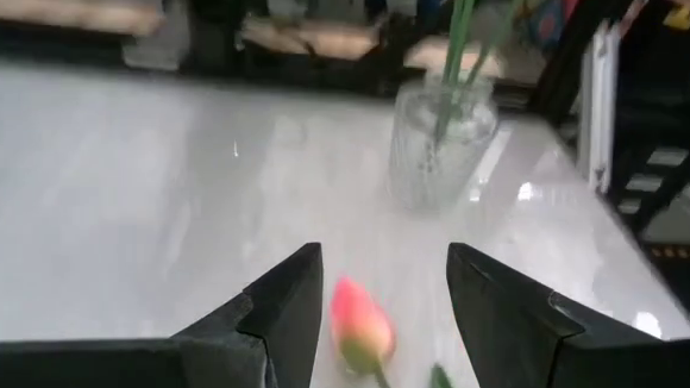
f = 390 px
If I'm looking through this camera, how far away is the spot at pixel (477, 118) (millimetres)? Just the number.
261
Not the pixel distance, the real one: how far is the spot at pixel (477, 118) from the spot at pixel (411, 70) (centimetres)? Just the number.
18.2
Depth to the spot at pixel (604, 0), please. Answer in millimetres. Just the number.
352
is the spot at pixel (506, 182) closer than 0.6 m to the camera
yes
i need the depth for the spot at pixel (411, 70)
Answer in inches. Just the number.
16.6
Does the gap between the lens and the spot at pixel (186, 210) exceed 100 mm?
yes
